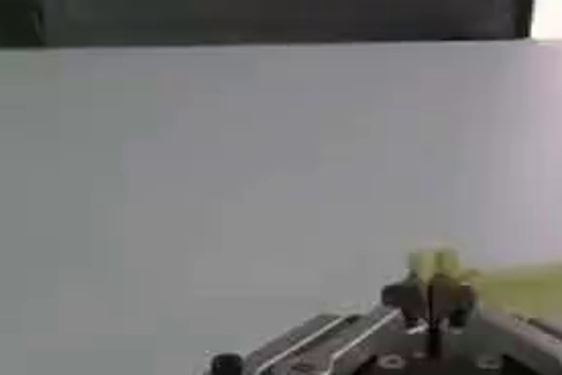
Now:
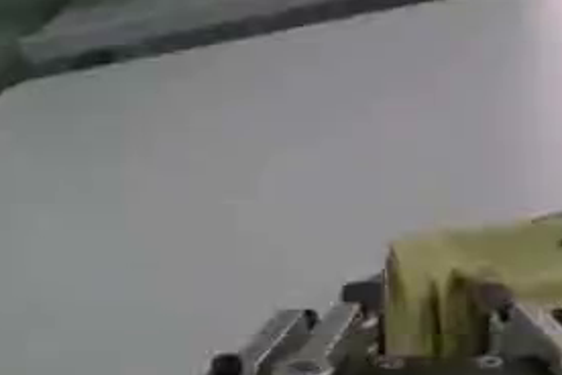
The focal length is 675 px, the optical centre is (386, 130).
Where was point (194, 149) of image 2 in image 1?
[126, 258]
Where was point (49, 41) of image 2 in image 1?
out of view
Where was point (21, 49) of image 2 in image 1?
out of view
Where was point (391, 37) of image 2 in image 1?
[427, 92]
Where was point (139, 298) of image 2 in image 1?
out of view
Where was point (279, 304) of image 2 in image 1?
out of view
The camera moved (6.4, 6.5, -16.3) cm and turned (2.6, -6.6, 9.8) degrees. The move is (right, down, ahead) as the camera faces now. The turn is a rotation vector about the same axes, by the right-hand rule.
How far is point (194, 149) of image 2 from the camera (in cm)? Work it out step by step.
In image 1: (126, 258)
Lens distortion: small
Without the rotation = (126, 258) rotated by (-2.6, 6.6, -9.8) degrees = (236, 320)
Disparity in y = 320 − 149 = 171 px
Pixels from centre = 320 − 130 = 190 px
Depth = (focal length × move down − pixels from centre × move ahead) / disparity = (675 × 6.5 − 190 × (-16.3)) / 171 = (4387.5 − (-3097)) / 171 = 7484.5 / 171 = 43.8 cm
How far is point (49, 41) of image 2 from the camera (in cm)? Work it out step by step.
In image 1: out of view, so can't triangulate
Depth by eye ≈ 103.2 cm
